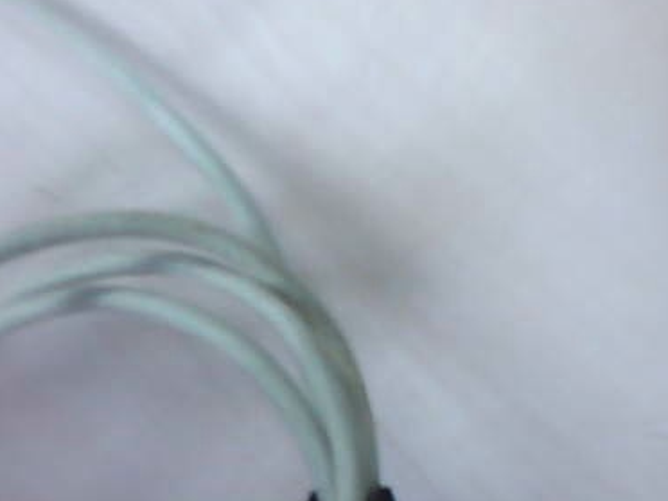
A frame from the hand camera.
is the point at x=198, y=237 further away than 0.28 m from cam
No.

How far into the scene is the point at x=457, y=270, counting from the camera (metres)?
From the lens, the point at x=457, y=270 is about 0.120 m away.

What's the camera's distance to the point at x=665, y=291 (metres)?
The distance between the lens and the point at x=665, y=291 is 0.114 m.

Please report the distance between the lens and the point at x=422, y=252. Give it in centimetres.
The point at x=422, y=252 appears at a camera distance of 12.1 cm.

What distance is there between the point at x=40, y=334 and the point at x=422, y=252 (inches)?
The direct distance between the point at x=40, y=334 and the point at x=422, y=252 works out to 2.3 in.

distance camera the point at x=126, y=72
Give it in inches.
In this image, the depth of the point at x=126, y=72 is roughly 5.1 in.

